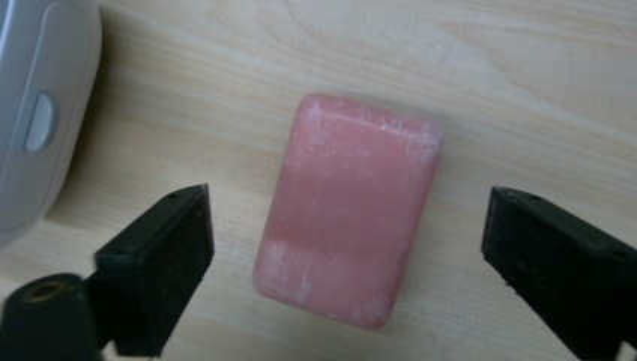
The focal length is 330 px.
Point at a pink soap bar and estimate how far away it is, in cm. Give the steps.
Pixel: (364, 151)
Edge pixels: (317, 313), (375, 109)
Apparent span = sqrt((375 - 317)^2 + (313 - 109)^2) = 212 px
Real span ≈ 7.3 cm
Distance from the camera = focal length * real span / apparent span = 330 * 7.3 / 212 = 11.4 cm
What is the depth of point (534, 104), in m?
0.130
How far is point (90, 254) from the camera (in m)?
0.154
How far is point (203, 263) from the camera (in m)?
0.088
